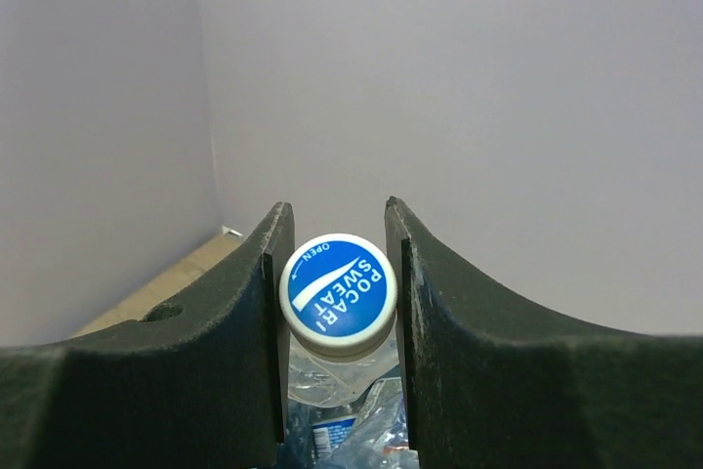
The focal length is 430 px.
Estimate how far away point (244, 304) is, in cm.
8.0
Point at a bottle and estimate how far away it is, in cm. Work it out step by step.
Location: (337, 287)
Opposite edges: (287, 321), (393, 318)
Span in the image = sqrt((393 - 287)^2 + (321 - 318)^2) = 106 px
Actual span ≈ 2.7 cm
Distance from the camera = focal length * actual span / span in the image = 430 * 2.7 / 106 = 11.0 cm
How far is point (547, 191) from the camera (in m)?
0.515
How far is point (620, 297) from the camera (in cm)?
50.1
